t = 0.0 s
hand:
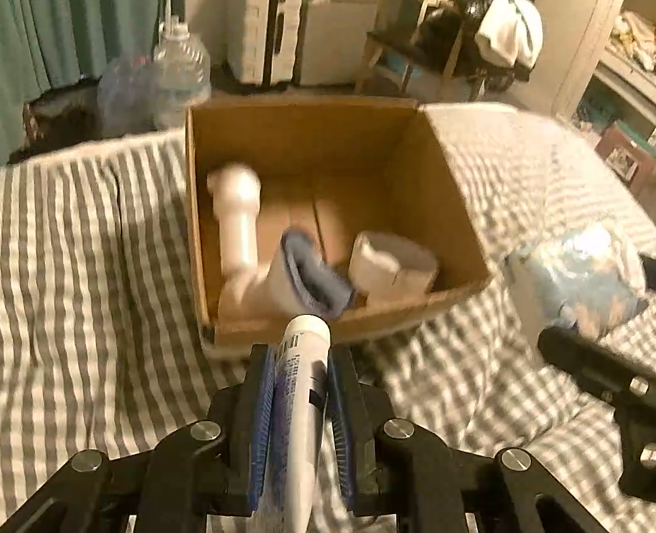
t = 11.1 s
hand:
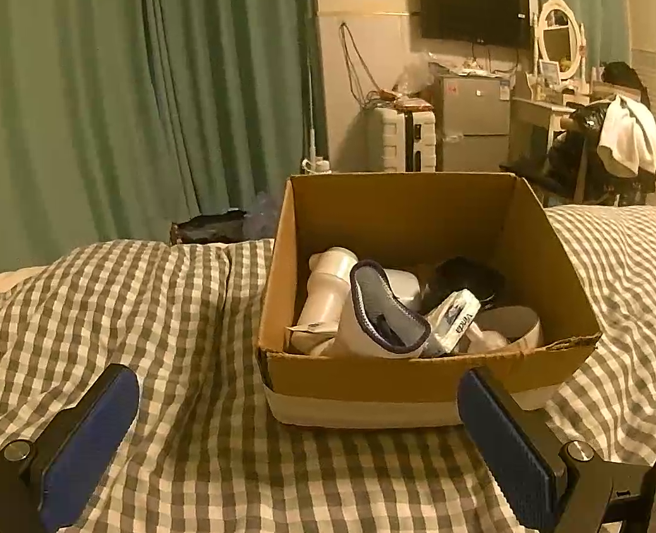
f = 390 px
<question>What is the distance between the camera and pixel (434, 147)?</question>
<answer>Pixel (434, 147) sits about 1761 mm away.</answer>
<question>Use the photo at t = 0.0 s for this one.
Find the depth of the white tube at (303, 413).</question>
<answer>Around 98 mm.</answer>
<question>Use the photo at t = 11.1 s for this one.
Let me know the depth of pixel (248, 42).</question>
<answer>The camera is 1832 mm from pixel (248, 42).</answer>
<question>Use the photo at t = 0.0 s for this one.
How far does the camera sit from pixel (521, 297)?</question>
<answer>Pixel (521, 297) sits about 150 mm away.</answer>
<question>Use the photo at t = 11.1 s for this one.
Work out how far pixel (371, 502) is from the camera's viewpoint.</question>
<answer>Around 221 mm.</answer>
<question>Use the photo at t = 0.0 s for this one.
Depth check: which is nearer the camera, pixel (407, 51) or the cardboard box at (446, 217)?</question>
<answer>Should be the cardboard box at (446, 217).</answer>
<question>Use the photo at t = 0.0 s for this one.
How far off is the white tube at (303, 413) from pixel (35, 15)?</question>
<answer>About 2229 mm apart.</answer>
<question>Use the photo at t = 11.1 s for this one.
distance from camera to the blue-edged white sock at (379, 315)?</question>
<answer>205 mm.</answer>
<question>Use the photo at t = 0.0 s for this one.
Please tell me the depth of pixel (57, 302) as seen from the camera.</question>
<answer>I'd estimate 266 mm.</answer>
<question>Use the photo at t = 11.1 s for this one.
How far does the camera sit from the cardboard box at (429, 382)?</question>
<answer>The cardboard box at (429, 382) sits about 211 mm away.</answer>
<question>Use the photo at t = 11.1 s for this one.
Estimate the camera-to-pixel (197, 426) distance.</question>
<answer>276 mm or so.</answer>
